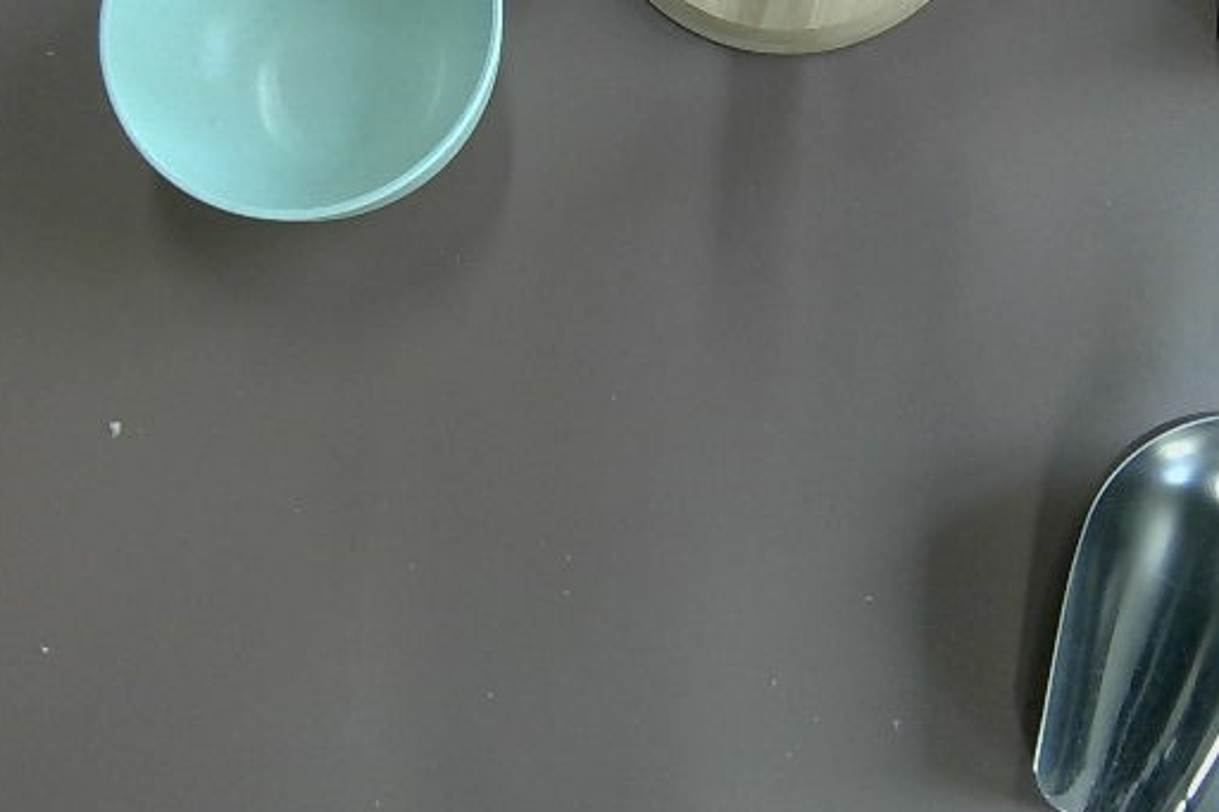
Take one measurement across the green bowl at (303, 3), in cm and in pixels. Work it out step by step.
Real size ≈ 13.3 cm
Edges: (101, 23), (501, 23)
Size in pixels = 501 - 101 = 400 px
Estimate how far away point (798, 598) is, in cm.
38.2
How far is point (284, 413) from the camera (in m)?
0.40
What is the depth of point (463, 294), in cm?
40.3
